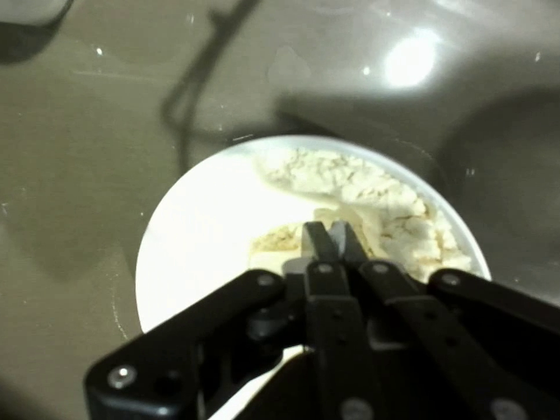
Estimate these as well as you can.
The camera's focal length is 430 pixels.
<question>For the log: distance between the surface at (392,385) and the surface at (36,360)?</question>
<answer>Straight line: 35.2 cm.</answer>
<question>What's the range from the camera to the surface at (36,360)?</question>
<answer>The depth is 34.3 cm.</answer>
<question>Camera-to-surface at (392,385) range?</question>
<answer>Roughly 8.6 cm from the viewpoint.</answer>
